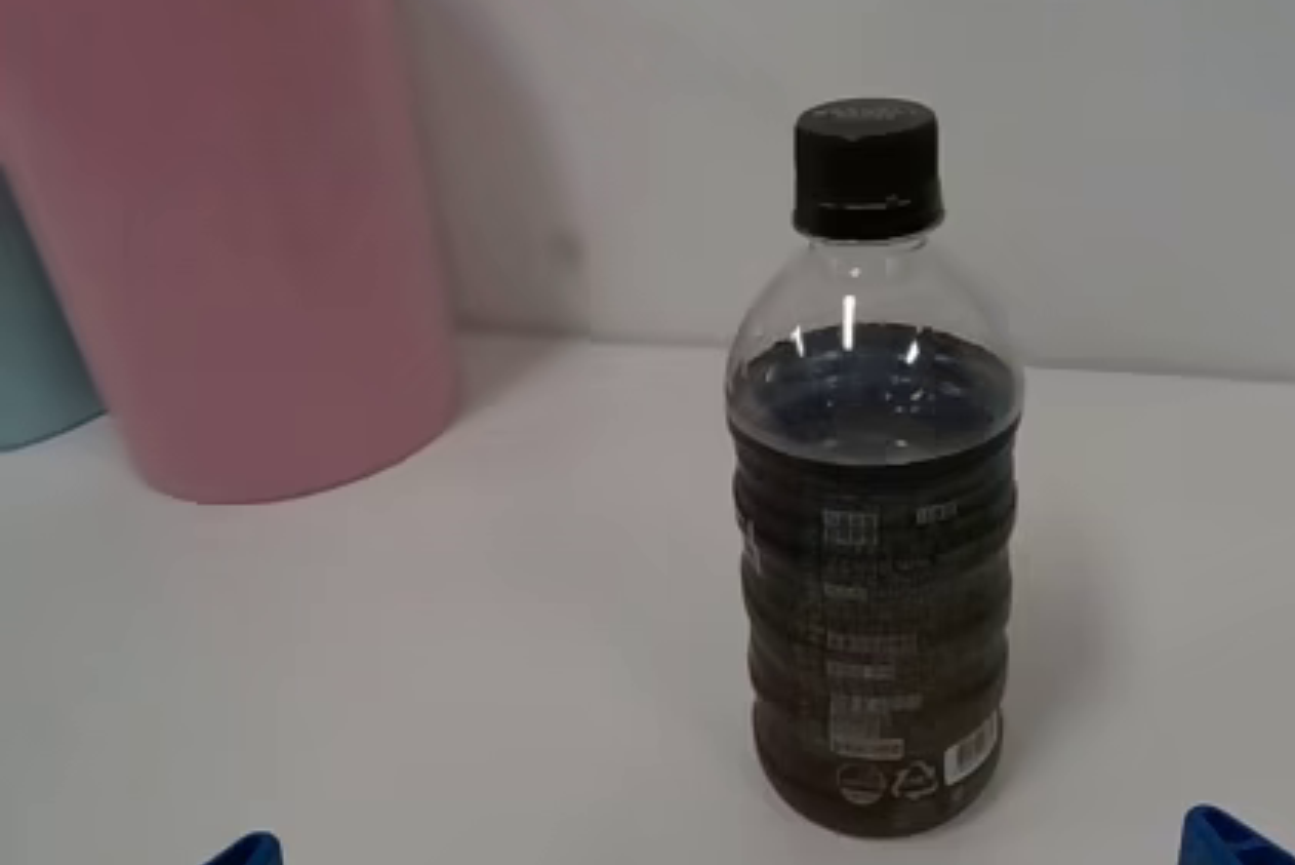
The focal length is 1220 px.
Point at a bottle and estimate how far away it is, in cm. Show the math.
Location: (875, 420)
Endpoints: (736, 467), (1013, 467)
Span in pixels = 1013 − 736 = 277 px
Physical span ≈ 6.3 cm
Depth = focal length × physical span / span in pixels = 1220 × 6.3 / 277 = 27.7 cm
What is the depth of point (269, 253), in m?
0.442
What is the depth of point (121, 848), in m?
0.338
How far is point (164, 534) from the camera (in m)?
0.475
